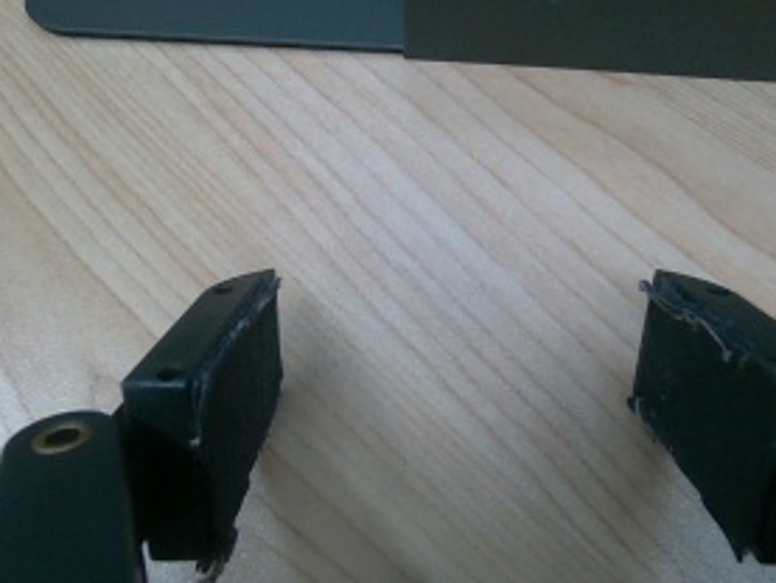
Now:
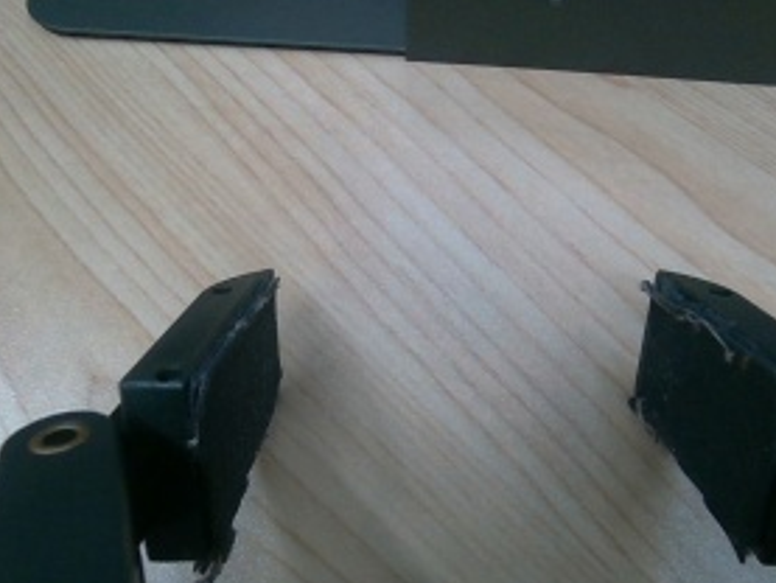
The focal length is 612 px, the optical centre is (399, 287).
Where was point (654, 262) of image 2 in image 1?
[654, 258]
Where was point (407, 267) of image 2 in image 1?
[408, 264]
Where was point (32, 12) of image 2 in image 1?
[30, 12]
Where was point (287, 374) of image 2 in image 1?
[288, 372]
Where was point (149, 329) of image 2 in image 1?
[151, 328]
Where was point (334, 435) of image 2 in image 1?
[337, 432]
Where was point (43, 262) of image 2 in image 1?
[44, 261]
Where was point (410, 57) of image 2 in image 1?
[408, 55]
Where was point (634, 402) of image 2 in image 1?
[633, 401]
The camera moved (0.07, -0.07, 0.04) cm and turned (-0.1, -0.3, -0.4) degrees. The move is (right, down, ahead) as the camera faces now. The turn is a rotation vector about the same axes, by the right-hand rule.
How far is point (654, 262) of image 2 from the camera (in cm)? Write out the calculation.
Match in image 1: (654, 258)
Lens distortion: small
Corrected for the turn = (654, 258) rotated by (0.1, 0.3, 0.4) degrees = (658, 259)
Parallax in x = 658 − 654 = 4 px, too small to triangulate
Depth by eye ≈ 11.9 cm
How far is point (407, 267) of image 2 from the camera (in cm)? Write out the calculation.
Match in image 1: (408, 264)
Lens distortion: small
Corrected for the turn = (408, 264) rotated by (0.1, 0.3, 0.4) degrees = (411, 263)
Parallax in x = 411 − 407 = 4 px, too small to triangulate
Depth by eye ≈ 11.9 cm
